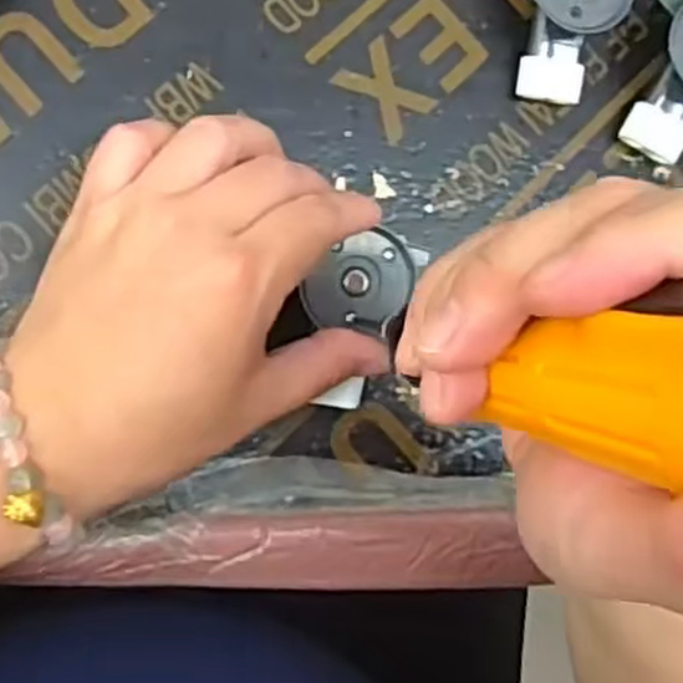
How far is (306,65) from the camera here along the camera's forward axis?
13.87 inches

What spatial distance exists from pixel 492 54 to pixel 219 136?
140 mm

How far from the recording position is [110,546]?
12.97 inches

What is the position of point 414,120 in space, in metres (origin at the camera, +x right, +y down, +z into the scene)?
(0.029, -0.090, 0.363)

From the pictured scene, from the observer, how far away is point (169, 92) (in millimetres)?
338

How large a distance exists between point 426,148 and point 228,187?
0.358ft

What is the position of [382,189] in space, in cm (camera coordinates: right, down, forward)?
(1.6, -6.2, 36.1)

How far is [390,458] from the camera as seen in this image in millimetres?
361

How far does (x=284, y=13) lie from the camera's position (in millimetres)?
350

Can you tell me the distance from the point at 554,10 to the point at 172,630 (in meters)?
0.294

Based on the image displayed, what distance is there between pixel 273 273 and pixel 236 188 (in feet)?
0.112

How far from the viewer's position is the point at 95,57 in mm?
331

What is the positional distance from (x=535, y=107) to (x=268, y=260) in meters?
0.165

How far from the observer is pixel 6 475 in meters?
0.261

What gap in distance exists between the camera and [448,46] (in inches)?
14.41

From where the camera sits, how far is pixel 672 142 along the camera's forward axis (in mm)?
378

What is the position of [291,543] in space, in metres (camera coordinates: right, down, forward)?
(-0.019, 0.070, 0.343)
